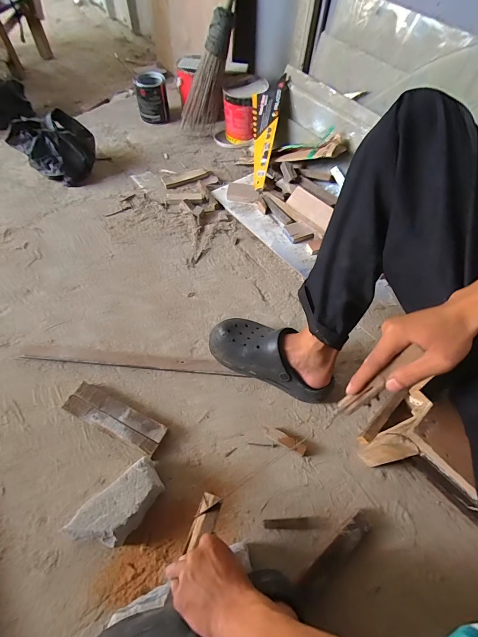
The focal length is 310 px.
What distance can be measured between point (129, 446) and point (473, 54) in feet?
3.593

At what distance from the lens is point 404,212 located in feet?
1.403

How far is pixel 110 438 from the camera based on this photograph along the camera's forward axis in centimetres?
60.3

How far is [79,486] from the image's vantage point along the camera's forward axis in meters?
0.565

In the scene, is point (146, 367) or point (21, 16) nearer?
point (146, 367)

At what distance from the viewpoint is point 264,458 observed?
23.22 inches

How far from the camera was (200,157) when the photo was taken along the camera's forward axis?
3.469ft

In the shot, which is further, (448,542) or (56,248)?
(56,248)

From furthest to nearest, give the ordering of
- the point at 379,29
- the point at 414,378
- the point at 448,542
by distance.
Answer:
the point at 379,29, the point at 448,542, the point at 414,378

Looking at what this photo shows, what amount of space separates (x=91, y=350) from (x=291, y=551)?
54.8cm

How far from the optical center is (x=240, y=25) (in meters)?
0.973

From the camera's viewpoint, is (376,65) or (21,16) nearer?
(376,65)

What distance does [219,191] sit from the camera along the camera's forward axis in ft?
3.159

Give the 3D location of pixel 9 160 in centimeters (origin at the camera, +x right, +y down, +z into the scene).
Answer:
(-71.4, -49.1, 99.5)

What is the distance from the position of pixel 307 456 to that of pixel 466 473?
0.271m

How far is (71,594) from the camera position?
0.489 metres

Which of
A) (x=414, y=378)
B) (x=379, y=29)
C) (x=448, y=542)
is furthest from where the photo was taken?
(x=379, y=29)

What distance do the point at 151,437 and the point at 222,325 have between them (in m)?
0.254

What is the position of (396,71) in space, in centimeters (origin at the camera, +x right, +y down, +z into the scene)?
(40.4, -63.3, 78.4)

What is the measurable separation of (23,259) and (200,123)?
2.418 ft

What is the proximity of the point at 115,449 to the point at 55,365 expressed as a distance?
230 millimetres

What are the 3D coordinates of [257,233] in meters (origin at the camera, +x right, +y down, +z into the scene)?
(0.055, -0.242, 0.887)

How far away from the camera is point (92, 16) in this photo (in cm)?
167.8
